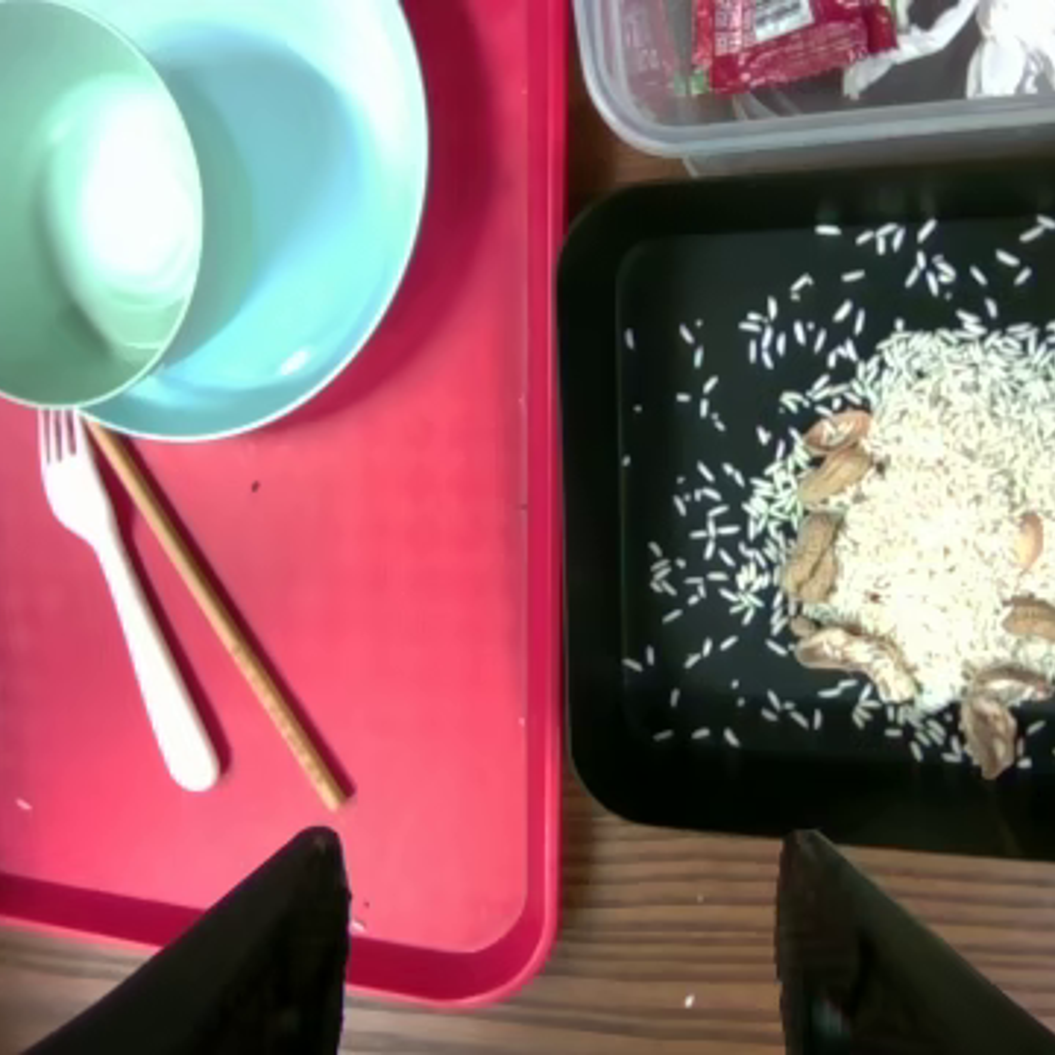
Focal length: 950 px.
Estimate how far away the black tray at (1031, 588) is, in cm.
26.8
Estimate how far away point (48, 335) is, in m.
0.328
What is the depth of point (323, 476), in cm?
33.5
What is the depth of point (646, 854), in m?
0.335
